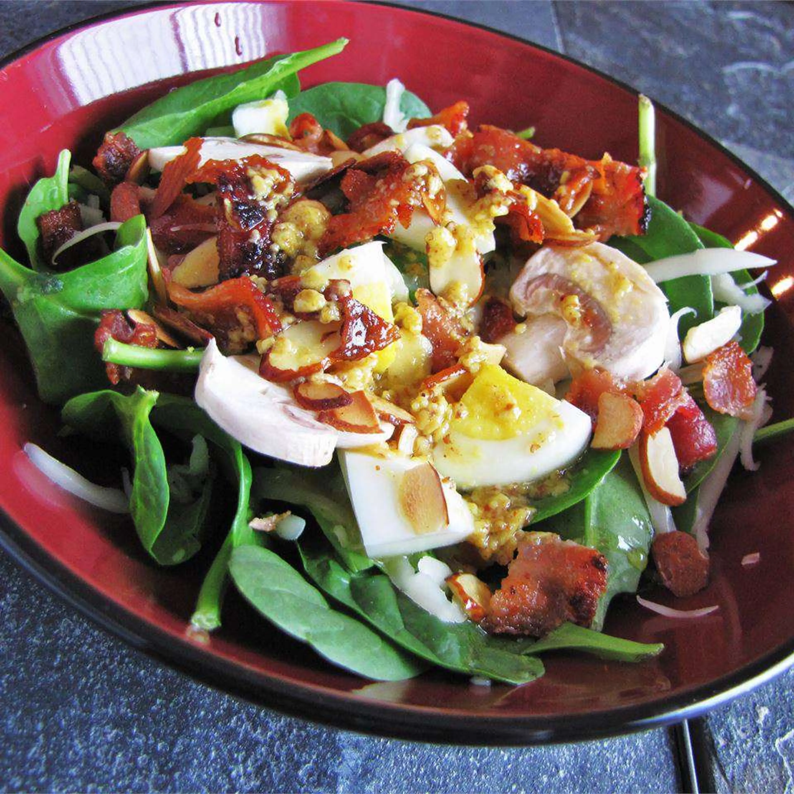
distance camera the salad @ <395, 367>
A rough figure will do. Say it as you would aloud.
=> Twenty-eight centimetres.
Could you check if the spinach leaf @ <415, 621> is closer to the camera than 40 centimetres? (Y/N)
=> Y.
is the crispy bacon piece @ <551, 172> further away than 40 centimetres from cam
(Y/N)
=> N.
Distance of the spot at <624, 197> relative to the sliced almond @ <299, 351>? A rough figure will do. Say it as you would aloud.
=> Ten centimetres.
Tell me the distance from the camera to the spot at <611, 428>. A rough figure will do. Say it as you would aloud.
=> Twenty-eight centimetres.
